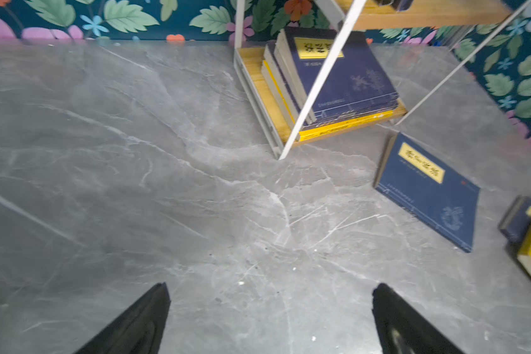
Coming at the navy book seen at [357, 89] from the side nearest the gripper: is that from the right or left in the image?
left
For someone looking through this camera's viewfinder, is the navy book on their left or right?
right
